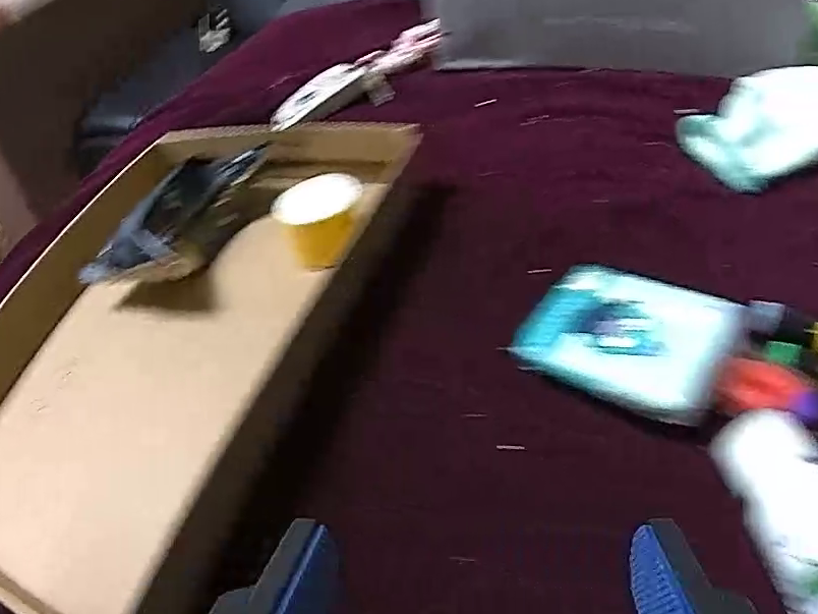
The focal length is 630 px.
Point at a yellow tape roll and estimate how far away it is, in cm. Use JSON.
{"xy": [320, 223], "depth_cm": 29.0}
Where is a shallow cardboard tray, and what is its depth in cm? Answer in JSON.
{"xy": [105, 442], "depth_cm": 25.3}
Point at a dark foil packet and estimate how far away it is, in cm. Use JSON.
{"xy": [181, 213], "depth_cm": 30.5}
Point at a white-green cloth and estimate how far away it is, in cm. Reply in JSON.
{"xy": [776, 121], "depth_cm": 32.4}
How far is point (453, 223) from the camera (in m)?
0.326
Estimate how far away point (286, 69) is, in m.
0.505
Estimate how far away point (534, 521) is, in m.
0.215
